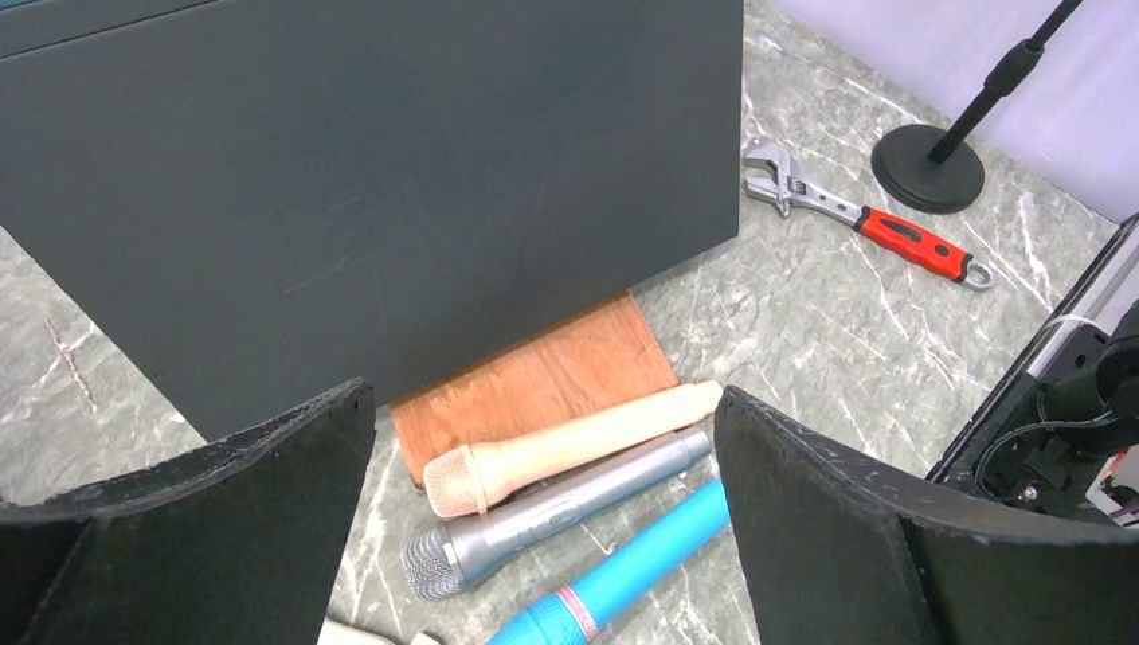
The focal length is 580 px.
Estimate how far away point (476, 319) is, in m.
0.43
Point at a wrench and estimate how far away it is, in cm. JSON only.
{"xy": [785, 188], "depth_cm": 56.1}
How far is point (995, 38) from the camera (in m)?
0.60
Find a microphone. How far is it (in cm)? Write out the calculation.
Position in the image: (457, 554)
Edges: (408, 581), (682, 430)
Size in the image = sqrt((682 - 408)**2 + (581 - 430)**2) = 313 px
Physical size ~ 21.9 cm
Depth = focal length * physical size / size in the image = 580 * 21.9 / 313 = 40.6 cm
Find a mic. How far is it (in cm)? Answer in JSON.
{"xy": [476, 473], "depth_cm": 38.7}
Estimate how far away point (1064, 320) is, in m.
0.52
